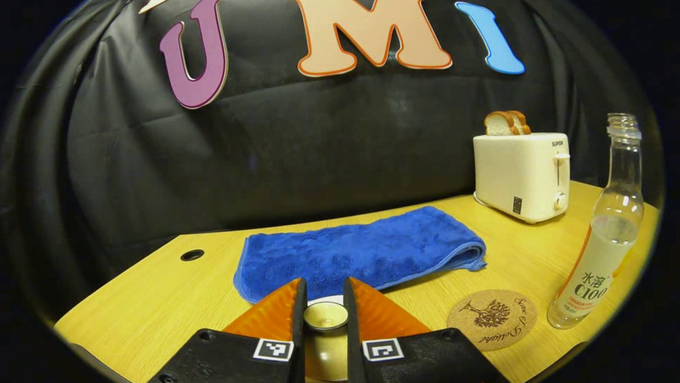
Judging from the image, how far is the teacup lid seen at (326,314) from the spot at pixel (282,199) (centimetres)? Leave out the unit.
38.7

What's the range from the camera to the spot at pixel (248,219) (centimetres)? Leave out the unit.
49.0

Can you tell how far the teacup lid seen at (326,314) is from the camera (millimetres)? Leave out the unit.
113

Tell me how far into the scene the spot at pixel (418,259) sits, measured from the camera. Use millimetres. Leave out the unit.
232

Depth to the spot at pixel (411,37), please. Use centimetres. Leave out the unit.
37.5

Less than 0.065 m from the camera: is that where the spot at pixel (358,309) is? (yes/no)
no

